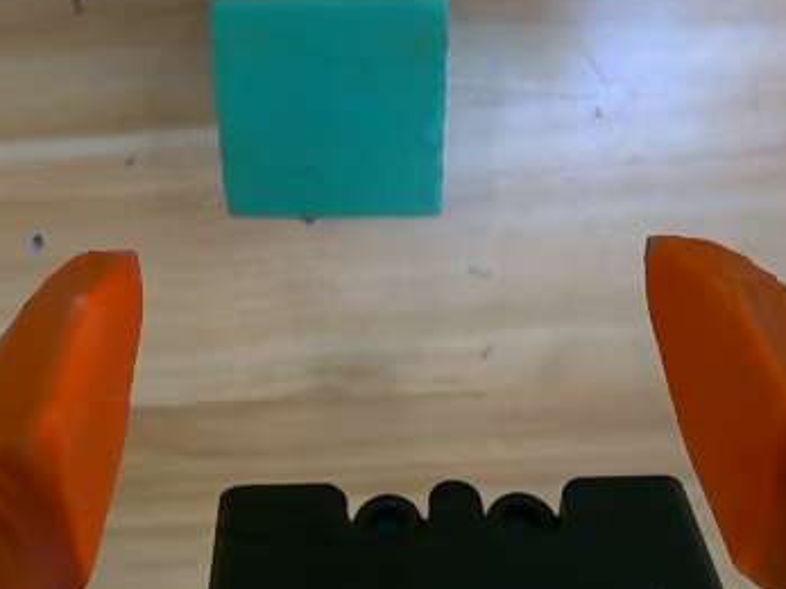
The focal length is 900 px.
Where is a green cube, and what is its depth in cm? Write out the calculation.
Pixel: (327, 87)
Edges: (214, 87), (447, 87)
Size in the image = 447 - 214 = 233 px
True size ≈ 4.0 cm
Depth = focal length · true size / size in the image = 900 · 4.0 / 233 = 15.5 cm
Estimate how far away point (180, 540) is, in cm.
26.5
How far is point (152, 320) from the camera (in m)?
0.229
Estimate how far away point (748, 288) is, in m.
0.115
